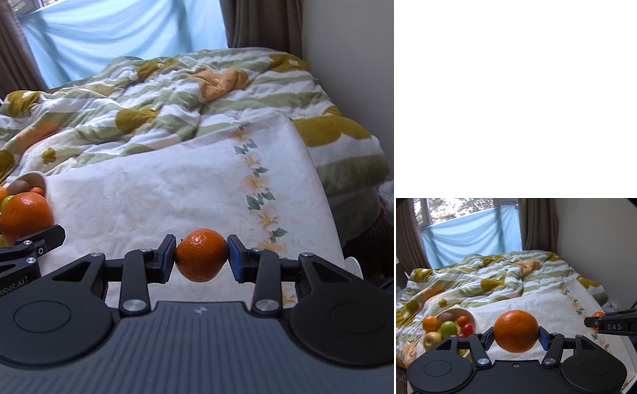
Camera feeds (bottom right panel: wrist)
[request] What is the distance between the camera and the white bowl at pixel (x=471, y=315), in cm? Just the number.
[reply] 30.4
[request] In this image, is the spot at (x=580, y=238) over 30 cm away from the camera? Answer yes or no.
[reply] Yes
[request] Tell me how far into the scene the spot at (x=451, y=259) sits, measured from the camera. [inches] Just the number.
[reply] 49.1
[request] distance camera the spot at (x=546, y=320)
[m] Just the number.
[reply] 0.313
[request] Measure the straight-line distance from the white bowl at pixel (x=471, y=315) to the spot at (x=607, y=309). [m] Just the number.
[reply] 0.858
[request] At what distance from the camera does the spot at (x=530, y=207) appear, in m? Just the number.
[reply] 0.891
